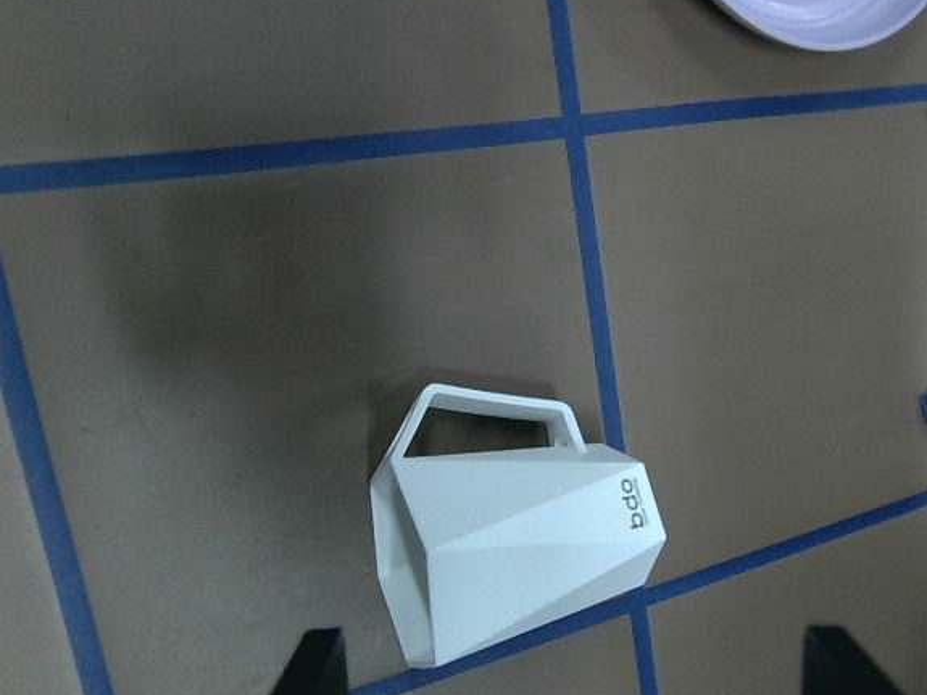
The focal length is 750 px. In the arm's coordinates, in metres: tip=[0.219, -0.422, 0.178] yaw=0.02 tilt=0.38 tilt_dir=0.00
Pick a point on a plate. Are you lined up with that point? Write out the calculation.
Plate: at (823, 15)
Where the gripper would land: (429, 490)
Error right in the picture: about 0.225 m
Error up in the picture: about 0.212 m
Picture right, in the arm's axes = (cos(yaw), sin(yaw)) = (cos(0.02), sin(0.02)) = (1.000, 0.020)
Picture up, in the arm's axes = (-sin(yaw), cos(yaw)) = (-0.020, 1.000)
Move = error right * picture right + error up * picture up = 0.225 * (1.000, 0.020) + 0.212 * (-0.020, 1.000) = (0.221, 0.216) m
Target = tip + move = (0.219, -0.422) + (0.221, 0.216) = (0.440, -0.206) m
Length of the move = sqrt(0.221^2 + 0.216^2) = 0.309 m
Lined up (within 0.02 m)? 0.309 >= 0.02, so no
